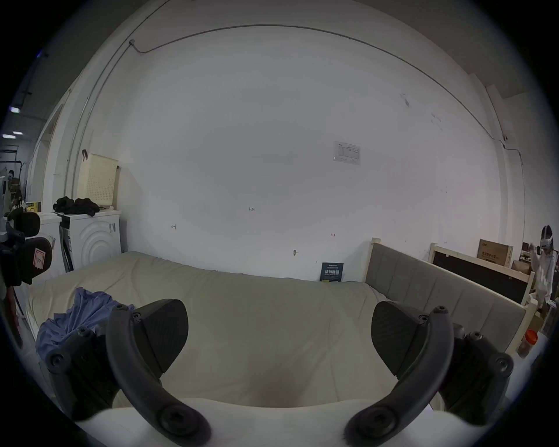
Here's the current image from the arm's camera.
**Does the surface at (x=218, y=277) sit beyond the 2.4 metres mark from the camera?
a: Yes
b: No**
b

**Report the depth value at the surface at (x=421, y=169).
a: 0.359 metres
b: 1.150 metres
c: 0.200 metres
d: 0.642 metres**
b

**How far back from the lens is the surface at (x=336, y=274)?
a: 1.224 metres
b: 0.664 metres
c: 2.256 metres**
a

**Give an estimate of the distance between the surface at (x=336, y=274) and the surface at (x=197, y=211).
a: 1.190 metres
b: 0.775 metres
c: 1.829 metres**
a

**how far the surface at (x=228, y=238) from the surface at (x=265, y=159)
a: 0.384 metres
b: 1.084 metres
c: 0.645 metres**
c

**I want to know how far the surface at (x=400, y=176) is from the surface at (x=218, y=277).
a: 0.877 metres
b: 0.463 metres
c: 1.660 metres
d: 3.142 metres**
c

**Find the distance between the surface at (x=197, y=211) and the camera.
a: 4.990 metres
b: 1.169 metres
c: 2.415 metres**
b

